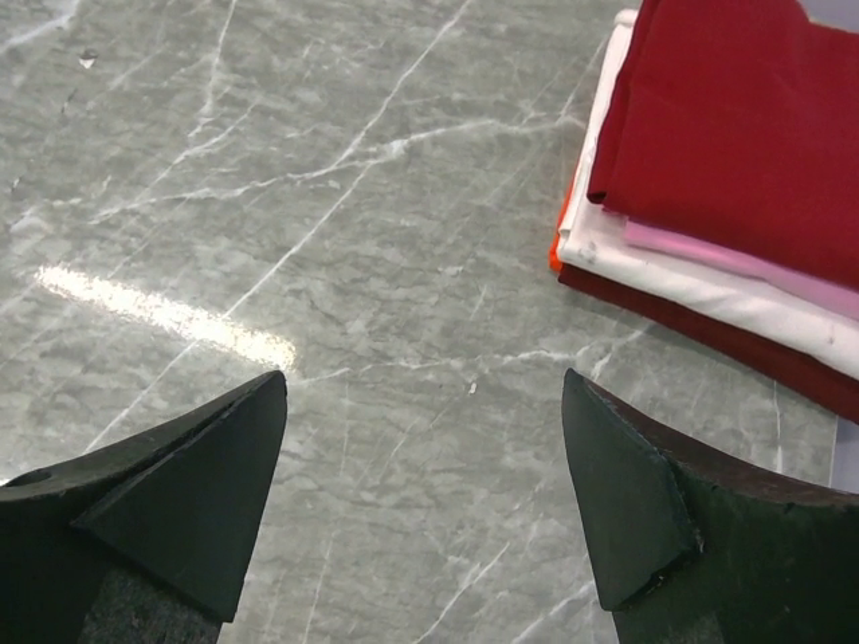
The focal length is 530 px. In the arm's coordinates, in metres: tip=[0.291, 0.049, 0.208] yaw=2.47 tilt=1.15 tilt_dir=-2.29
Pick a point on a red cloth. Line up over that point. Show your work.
Red cloth: at (729, 148)
Where the gripper would land: (404, 431)
Error right in the picture ~ 0.174 m
Error up in the picture ~ 0.149 m
Picture right, in the arm's axes = (cos(yaw), sin(yaw)) = (cos(2.47), sin(2.47)) = (-0.783, 0.622)
Picture up, in the arm's axes = (-sin(yaw), cos(yaw)) = (-0.622, -0.783)
Move = error right * picture right + error up * picture up = 0.174 * (-0.783, 0.622) + 0.149 * (-0.622, -0.783) = (-0.229, -0.008) m
New position = tip + move = (0.291, 0.049) + (-0.229, -0.008) = (0.062, 0.041) m
Length of the move = sqrt((-0.229)**2 + (-0.008)**2) = 0.229 m
Lined up before the move (within 0.02 m)? 0.229 >= 0.02, so no
